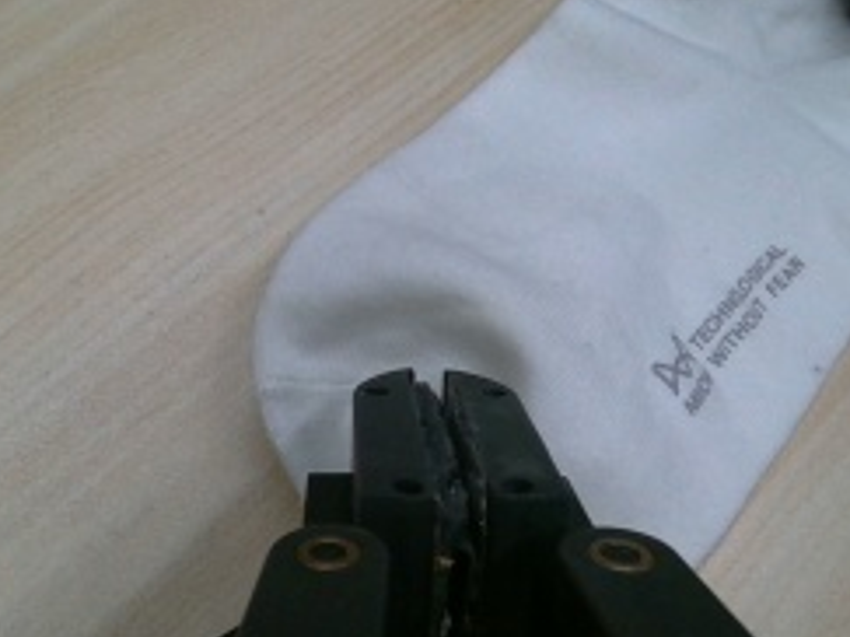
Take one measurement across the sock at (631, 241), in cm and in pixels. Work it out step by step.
Real size ≈ 8.1 cm
Opposite edges: (463, 104), (813, 389)
Apparent size = √((813 - 463)² + (389 - 104)²) = 451 px
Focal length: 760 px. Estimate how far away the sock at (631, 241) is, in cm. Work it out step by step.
Distance = focal length · real size / apparent size = 760 · 8.1 / 451 = 13.6 cm
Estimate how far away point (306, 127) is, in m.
0.14
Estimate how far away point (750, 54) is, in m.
0.16
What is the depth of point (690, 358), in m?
0.13
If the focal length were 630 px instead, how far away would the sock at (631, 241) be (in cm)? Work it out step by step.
Distance = focal length · real size / apparent size = 630 · 8.1 / 451 = 11.3 cm
